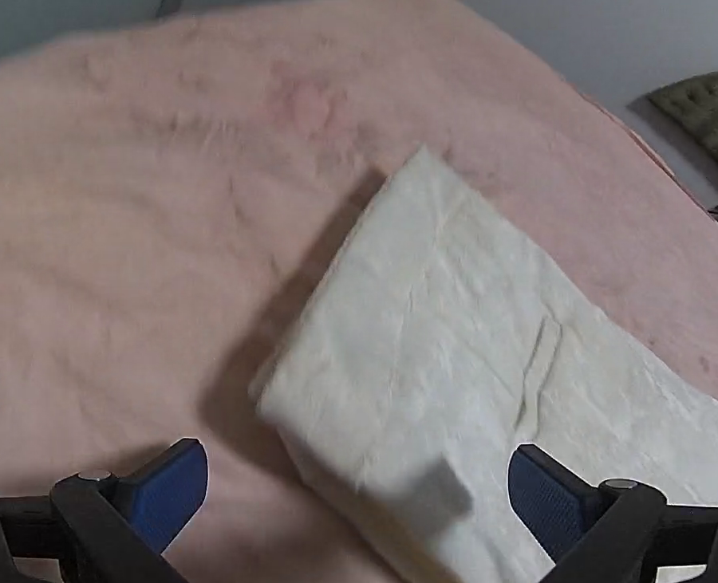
Question: Which has the lower depth value, the surface at (17, 220) or the surface at (21, 1)?
Answer: the surface at (17, 220)

Question: how far away is the surface at (708, 152) from the camera in this shot
(in cm)
Answer: approx. 132.5 centimeters

Question: Which one is deeper in the image, the surface at (232, 305) or the surface at (307, 552)?
Answer: the surface at (232, 305)

Question: what depth is the surface at (237, 385) at
(in cm)
Answer: approx. 23.3 centimeters

